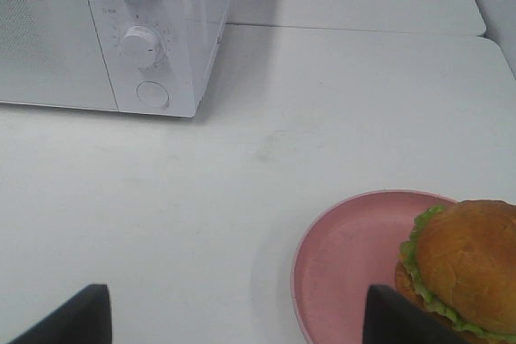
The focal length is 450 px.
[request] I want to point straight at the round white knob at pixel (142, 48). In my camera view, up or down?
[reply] Up, toward the round white knob at pixel (142, 48).
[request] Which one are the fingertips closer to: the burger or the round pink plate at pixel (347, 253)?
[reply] The burger.
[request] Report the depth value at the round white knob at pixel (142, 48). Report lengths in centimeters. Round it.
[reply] 45 centimeters.
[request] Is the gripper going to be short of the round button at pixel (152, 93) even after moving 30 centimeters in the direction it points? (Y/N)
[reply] Y
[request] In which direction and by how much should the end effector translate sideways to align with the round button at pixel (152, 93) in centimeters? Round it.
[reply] My estimate is 9 centimeters left.
